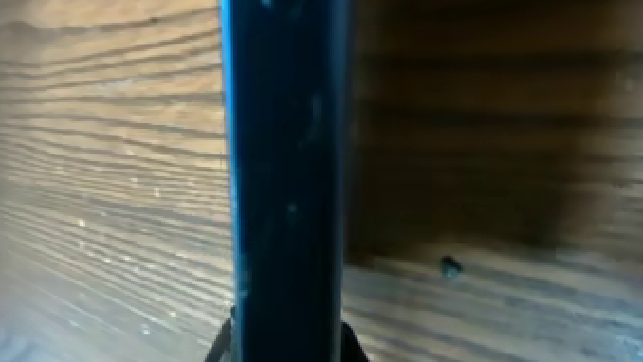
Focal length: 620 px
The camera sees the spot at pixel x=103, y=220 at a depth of 22 cm.
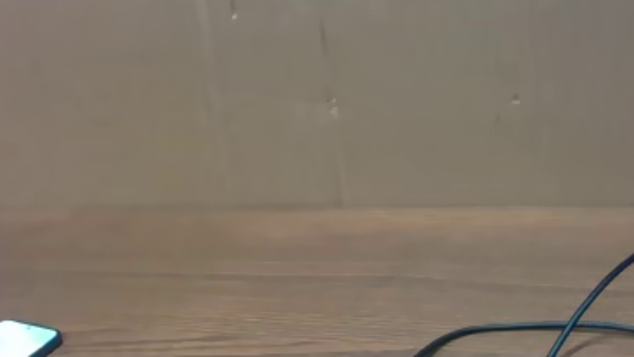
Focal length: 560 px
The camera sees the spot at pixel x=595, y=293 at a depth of 40 cm.
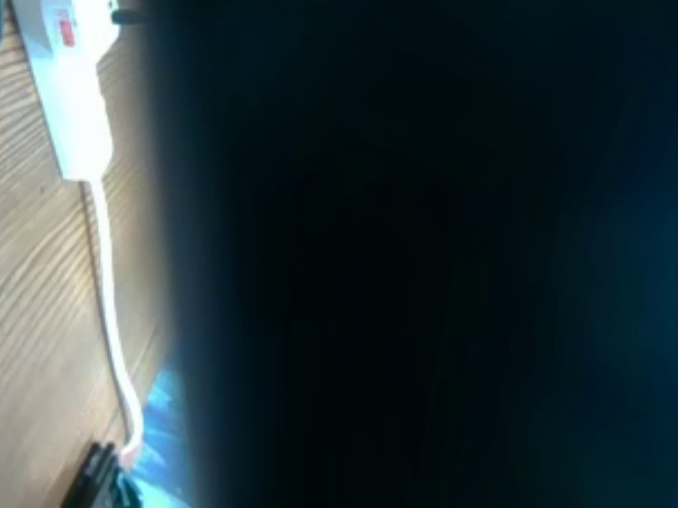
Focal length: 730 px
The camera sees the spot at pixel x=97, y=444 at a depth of 66 cm.
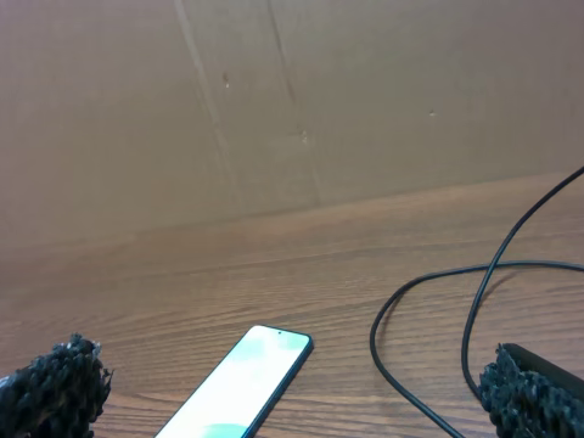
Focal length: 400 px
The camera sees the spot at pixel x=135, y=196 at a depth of 75 cm.
